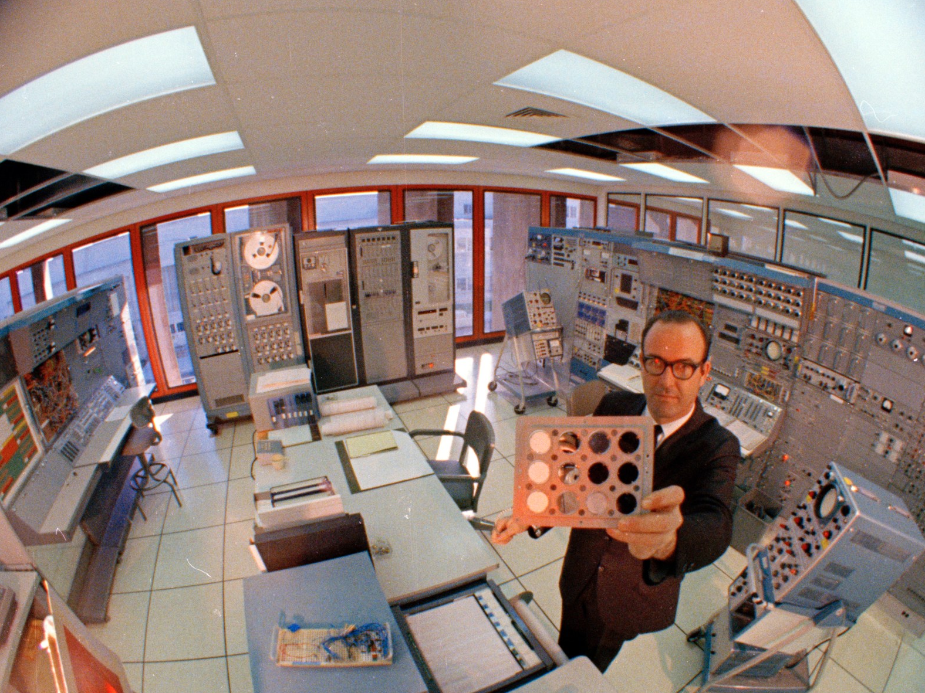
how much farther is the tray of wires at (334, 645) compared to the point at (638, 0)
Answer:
~18 inches.
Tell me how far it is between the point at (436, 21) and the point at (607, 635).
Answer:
~66 inches.
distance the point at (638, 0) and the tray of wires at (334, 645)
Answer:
~53 inches.
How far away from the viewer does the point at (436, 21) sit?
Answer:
~28 inches.
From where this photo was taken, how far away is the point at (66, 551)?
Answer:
~40 inches.
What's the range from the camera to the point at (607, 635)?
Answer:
~64 inches.
